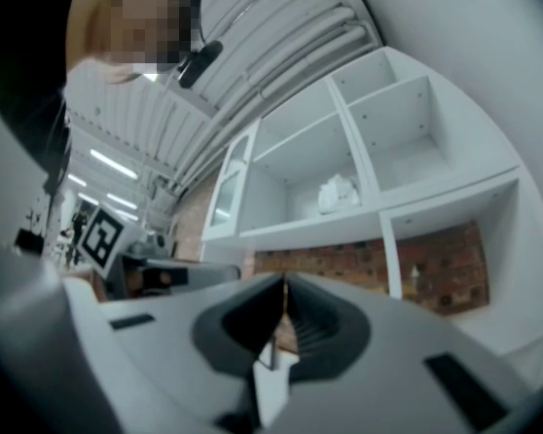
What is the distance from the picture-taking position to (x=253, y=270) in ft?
2.708

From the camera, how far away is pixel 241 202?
517 mm

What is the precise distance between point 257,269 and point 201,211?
1350 millimetres

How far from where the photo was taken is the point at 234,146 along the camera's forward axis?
811 mm

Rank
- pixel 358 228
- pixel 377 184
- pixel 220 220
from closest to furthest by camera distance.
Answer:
pixel 377 184, pixel 358 228, pixel 220 220

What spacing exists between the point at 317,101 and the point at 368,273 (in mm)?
757

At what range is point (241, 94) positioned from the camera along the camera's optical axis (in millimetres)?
1028

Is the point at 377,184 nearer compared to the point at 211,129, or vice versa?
the point at 377,184

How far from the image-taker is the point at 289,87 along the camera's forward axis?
37.84 inches

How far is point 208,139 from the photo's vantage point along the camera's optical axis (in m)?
1.595

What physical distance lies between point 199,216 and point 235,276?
1861mm

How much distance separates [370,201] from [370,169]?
68mm

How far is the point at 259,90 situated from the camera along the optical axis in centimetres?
101.9

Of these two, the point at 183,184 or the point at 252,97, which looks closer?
the point at 252,97

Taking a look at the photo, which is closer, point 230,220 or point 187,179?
point 230,220

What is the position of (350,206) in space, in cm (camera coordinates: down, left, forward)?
(-1.8, -14.9, 25.3)

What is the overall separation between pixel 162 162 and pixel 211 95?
2.011m

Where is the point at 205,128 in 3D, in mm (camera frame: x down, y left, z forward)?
(-962, 751, 1407)

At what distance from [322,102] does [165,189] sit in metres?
3.543

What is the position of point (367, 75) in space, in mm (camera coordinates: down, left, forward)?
(-581, -389, 369)

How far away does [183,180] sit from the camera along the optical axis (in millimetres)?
2424

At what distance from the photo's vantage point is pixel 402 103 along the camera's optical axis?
0.246 meters

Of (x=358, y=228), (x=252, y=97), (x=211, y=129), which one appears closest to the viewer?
(x=358, y=228)
